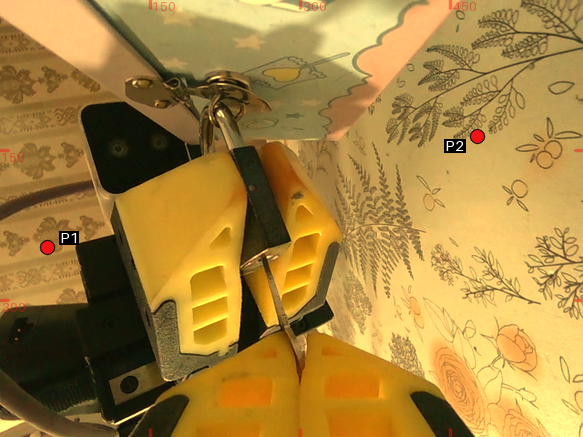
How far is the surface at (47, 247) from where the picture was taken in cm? Looks like 66.6 centimetres.
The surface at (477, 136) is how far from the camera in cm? The camera is 11.9 centimetres from the surface at (477, 136).
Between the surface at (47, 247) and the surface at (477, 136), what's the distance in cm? 76.5 centimetres or so.
